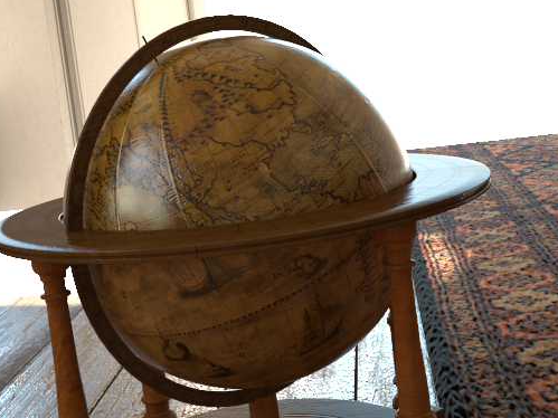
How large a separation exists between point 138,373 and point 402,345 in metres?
0.65

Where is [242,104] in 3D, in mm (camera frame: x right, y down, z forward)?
(-83, -234, 2211)

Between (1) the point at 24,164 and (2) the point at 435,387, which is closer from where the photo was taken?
(2) the point at 435,387

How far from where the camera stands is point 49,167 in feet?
32.3

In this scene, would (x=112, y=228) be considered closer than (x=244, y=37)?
Yes

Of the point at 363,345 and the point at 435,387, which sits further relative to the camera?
the point at 363,345

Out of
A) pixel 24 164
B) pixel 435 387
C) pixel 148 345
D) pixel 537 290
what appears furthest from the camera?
pixel 24 164

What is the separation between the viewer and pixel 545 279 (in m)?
5.03

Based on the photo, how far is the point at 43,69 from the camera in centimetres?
967

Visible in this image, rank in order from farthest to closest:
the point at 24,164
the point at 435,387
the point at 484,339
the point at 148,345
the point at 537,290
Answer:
the point at 24,164 > the point at 537,290 > the point at 484,339 > the point at 435,387 > the point at 148,345

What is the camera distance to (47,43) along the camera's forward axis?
9.62 metres

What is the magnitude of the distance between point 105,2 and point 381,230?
32.8 ft

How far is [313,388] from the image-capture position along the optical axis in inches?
155

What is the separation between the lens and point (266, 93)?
224 cm

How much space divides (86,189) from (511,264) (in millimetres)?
3551

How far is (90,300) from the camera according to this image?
91.0 inches

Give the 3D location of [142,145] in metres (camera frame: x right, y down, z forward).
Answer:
(-0.31, -0.14, 2.22)

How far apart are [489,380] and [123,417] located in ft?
4.56

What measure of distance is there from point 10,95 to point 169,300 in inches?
316

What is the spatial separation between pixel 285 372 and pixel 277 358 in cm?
9

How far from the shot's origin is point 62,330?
2257mm

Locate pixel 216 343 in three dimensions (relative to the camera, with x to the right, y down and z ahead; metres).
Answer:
(-0.14, 0.30, 2.26)

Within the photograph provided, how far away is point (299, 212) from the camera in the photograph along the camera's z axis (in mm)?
2168
